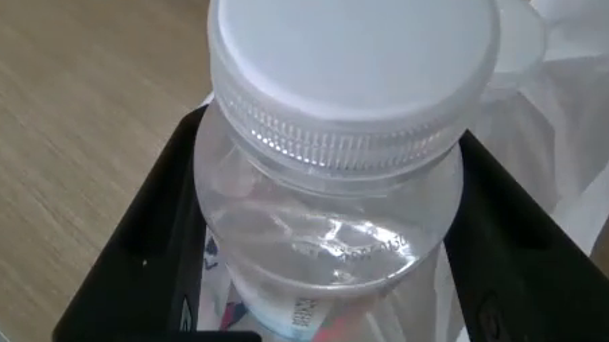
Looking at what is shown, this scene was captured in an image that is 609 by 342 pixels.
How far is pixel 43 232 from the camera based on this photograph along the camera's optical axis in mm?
303

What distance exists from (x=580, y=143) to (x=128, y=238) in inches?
9.27

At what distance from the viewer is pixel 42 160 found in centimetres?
32.2

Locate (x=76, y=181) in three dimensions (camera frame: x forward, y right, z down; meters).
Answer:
(0.318, -0.170, 0.008)

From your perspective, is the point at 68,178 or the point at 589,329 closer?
the point at 589,329

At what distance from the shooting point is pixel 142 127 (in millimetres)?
337

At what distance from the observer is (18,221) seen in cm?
30.4

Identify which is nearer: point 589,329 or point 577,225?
point 589,329

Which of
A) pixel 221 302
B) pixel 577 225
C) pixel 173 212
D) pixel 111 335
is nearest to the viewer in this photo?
pixel 111 335

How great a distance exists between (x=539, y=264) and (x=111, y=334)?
70 millimetres

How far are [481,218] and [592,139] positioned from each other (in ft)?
0.602

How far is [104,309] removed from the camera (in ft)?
0.230

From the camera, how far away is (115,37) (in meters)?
0.367

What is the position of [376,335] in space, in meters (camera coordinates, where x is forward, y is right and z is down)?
(0.297, 0.047, 0.107)

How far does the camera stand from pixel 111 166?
32.4cm

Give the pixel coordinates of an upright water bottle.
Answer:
(340, 171)

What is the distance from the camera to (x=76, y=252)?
0.300m
